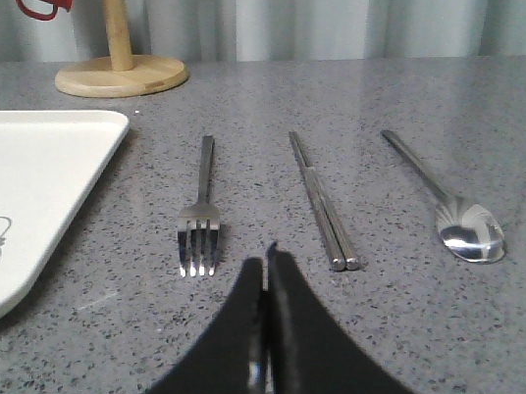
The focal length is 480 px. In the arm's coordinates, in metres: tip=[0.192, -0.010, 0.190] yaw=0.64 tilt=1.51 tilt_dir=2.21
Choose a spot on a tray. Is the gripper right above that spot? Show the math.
Tray: at (24, 168)
Going straight down, the gripper lands: below the image
Offset right in the image ≈ -0.185 m
Offset up in the image ≈ 0.235 m
Image right, in the arm's axes = (cos(yaw), sin(yaw)) = (cos(0.64), sin(0.64)) = (0.802, 0.597)
Image up, in the arm's axes = (-sin(yaw), cos(yaw)) = (-0.597, 0.802)
Move = offset right × image right + offset up × image up = -0.185 × (0.802, 0.597) + 0.235 × (-0.597, 0.802) = (-0.289, 0.078) m
New position = tip + move = (0.192, -0.010) + (-0.289, 0.078) = (-0.097, 0.068) m
Distance to move = √((-0.289)² + 0.078²) = 0.299 m
Lined up (within 0.02 m)? 0.299 ≥ 0.02, so no
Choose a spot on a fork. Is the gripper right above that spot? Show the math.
Fork: at (198, 220)
Going straight down, the gripper lands: below the image
Offset right in the image ≈ -0.042 m
Offset up in the image ≈ 0.141 m
Image right, in the arm's axes = (cos(yaw), sin(yaw)) = (cos(0.64), sin(0.64)) = (0.802, 0.597)
Image up, in the arm's axes = (-sin(yaw), cos(yaw)) = (-0.597, 0.802)
Move = offset right × image right + offset up × image up = -0.042 × (0.802, 0.597) + 0.141 × (-0.597, 0.802) = (-0.118, 0.088) m
New position = tip + move = (0.192, -0.010) + (-0.118, 0.088) = (0.074, 0.078) m
Distance to move = √((-0.118)² + 0.088²) = 0.147 m
Lined up (within 0.02 m)? 0.147 ≥ 0.02, so no
